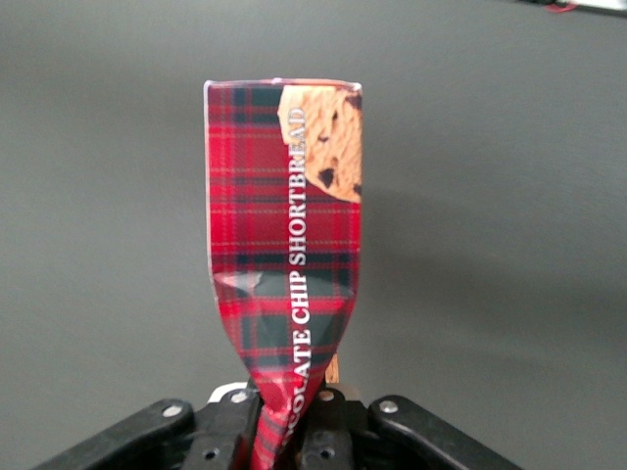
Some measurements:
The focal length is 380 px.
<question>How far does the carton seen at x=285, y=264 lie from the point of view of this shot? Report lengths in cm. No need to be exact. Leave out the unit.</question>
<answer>10</answer>
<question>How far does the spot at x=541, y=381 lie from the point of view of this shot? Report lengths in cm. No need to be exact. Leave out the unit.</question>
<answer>24</answer>
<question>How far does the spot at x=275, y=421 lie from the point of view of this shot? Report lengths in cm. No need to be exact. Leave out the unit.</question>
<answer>9</answer>
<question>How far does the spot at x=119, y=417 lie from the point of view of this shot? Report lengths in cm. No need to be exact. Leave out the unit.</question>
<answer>26</answer>
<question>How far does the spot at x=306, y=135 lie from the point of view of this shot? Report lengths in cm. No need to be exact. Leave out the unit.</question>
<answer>10</answer>
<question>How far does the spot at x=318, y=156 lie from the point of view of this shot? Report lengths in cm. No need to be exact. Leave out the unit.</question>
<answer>10</answer>
